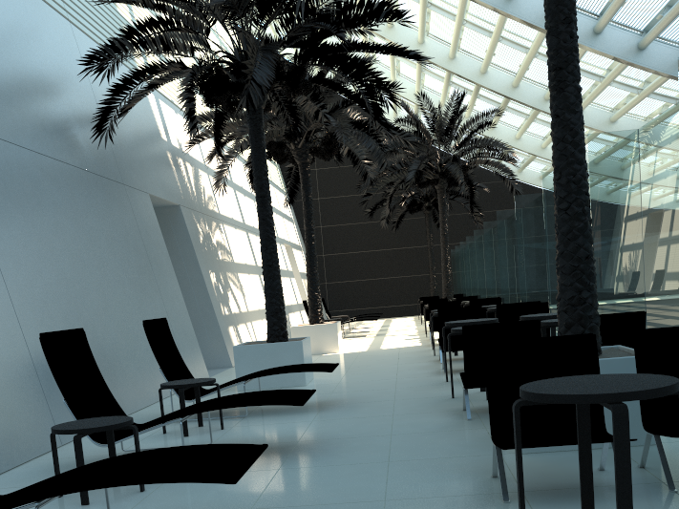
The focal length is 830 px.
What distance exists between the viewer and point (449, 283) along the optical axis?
2527 cm

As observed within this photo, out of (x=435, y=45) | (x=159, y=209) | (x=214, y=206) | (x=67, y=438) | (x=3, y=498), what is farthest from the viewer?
(x=435, y=45)

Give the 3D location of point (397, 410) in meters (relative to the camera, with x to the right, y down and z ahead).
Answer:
(0.61, 1.62, 8.58)

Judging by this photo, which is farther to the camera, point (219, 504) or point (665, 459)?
point (219, 504)

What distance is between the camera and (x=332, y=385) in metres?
11.5

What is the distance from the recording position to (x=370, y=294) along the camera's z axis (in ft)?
121

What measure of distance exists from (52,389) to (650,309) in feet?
20.0

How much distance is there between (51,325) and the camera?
28.9 ft

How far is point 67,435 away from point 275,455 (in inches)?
109

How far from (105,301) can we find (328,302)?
2651 cm

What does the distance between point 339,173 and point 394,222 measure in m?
3.50

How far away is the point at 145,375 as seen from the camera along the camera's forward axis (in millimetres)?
11129

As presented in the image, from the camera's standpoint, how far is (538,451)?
5.85 metres

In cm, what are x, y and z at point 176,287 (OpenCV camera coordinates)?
(-275, 57, 1415)

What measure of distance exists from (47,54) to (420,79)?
18.2 meters

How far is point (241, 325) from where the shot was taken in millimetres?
18323

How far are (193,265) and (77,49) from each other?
15.2 feet

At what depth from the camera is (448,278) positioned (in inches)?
995

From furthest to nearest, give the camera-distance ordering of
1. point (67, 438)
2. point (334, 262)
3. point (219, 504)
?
point (334, 262) → point (67, 438) → point (219, 504)

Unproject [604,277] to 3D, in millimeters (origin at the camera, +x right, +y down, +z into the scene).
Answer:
(2736, 240, 8636)

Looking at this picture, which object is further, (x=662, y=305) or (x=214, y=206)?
(x=214, y=206)

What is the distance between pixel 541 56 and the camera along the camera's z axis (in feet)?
69.5
